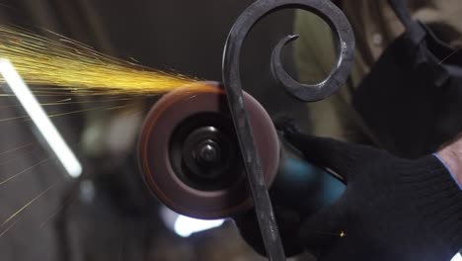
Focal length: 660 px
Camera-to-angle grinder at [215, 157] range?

0.582 m

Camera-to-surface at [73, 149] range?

0.721 m

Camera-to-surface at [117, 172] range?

0.723 m

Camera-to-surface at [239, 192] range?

0.584 m

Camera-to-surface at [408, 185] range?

0.644 m

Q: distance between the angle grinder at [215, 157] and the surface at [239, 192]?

0.037 m

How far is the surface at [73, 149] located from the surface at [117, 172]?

0.054 m

